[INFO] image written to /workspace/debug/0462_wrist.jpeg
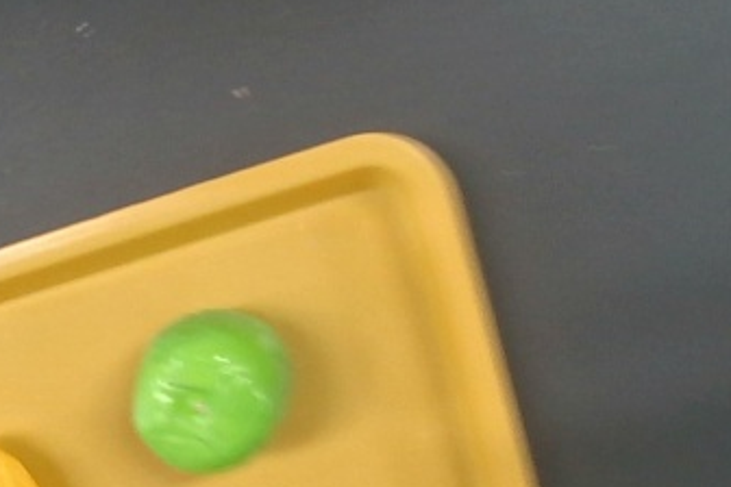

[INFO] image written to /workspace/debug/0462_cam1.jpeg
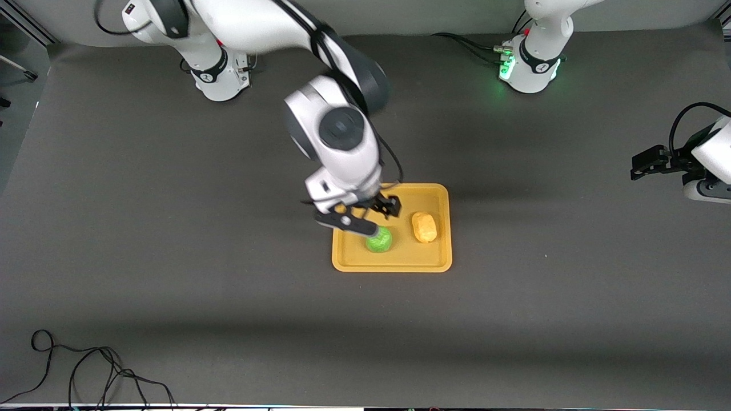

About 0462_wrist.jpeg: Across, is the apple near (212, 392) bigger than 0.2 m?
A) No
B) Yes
A
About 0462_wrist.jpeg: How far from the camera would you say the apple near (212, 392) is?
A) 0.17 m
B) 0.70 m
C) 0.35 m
C
